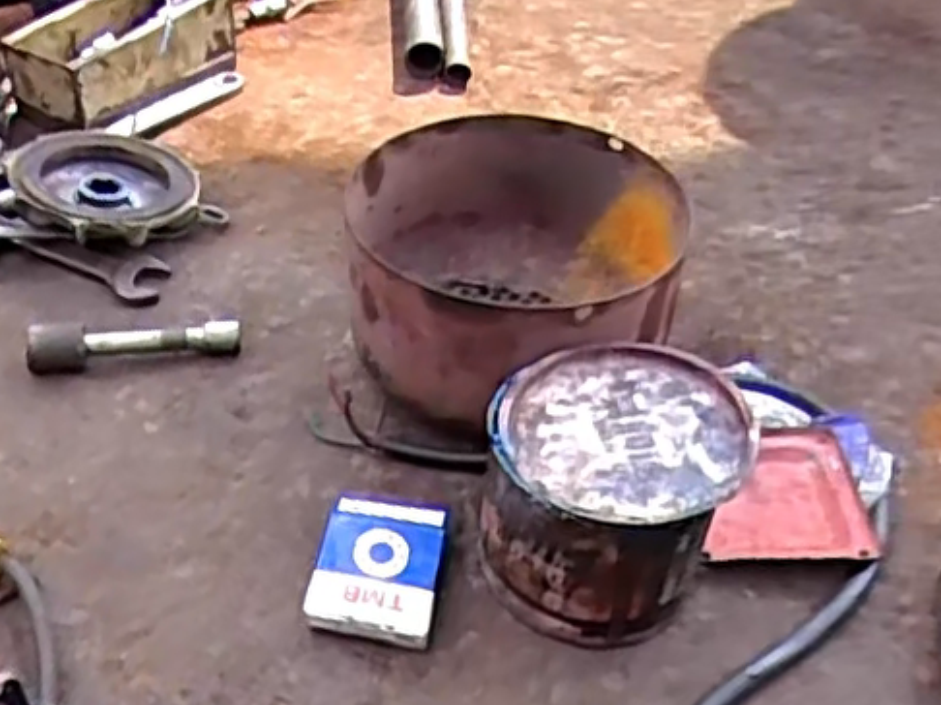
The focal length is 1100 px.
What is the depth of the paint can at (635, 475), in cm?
59.0
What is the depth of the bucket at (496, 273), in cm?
70.7
